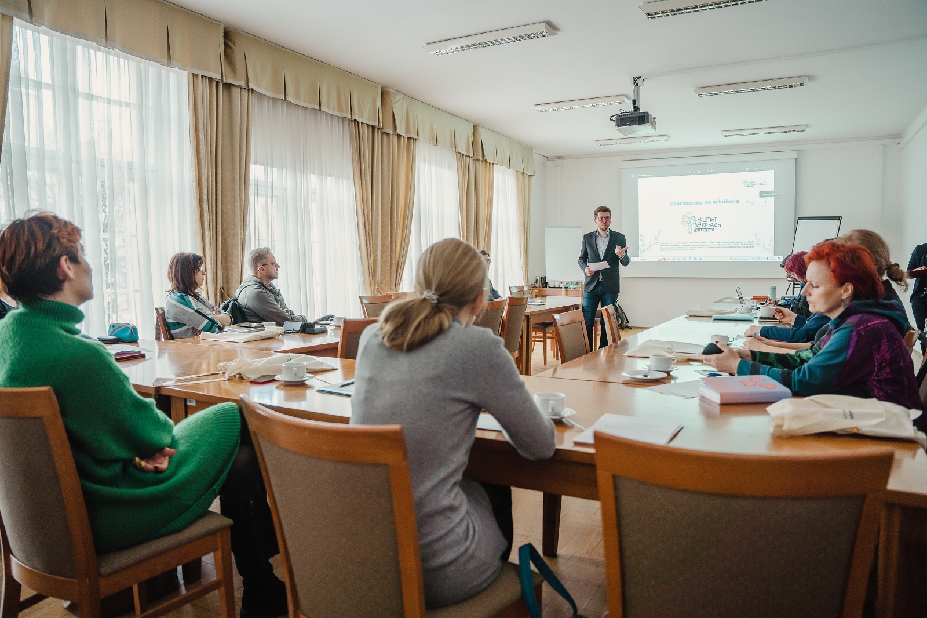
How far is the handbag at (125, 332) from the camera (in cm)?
315.8
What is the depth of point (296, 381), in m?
1.980
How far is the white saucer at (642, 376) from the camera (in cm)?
199.9
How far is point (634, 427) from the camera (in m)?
1.396
